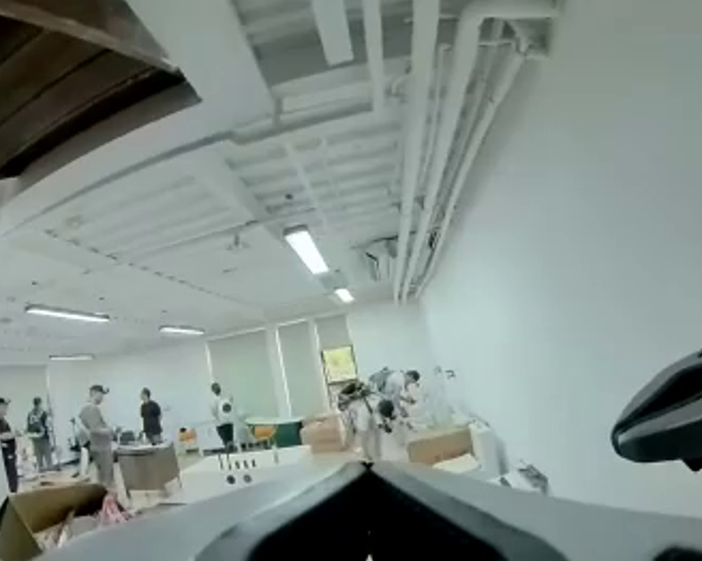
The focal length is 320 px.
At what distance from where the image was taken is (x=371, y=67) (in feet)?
3.825

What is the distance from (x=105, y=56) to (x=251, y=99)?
1.986ft

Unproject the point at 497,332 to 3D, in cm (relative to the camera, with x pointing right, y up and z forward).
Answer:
(116.8, -40.7, 241.1)

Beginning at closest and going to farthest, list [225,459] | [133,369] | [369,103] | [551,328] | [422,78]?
1. [422,78]
2. [369,103]
3. [551,328]
4. [225,459]
5. [133,369]

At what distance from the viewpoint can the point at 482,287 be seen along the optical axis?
260.9 cm

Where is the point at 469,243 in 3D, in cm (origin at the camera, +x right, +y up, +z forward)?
(104.6, 34.2, 275.9)

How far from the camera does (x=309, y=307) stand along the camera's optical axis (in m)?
5.333

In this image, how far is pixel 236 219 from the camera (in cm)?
287.9

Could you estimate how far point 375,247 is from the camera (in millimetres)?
4006

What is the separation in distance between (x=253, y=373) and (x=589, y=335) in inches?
199.46

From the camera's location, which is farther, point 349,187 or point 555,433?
point 349,187

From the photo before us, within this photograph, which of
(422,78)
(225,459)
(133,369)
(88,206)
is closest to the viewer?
(422,78)

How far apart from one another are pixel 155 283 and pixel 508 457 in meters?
4.423

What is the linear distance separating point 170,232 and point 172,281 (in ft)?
4.483

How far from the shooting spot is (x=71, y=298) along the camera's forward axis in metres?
3.606

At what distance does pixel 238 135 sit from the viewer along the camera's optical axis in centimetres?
147.3

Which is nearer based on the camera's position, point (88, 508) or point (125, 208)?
point (88, 508)

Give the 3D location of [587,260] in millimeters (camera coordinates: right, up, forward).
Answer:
(986, 102, 1173)

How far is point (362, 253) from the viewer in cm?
428.6

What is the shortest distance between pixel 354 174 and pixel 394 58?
129.9 cm

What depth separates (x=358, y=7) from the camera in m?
1.166

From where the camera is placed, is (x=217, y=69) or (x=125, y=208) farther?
(x=125, y=208)

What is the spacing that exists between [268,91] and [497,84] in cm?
99.5
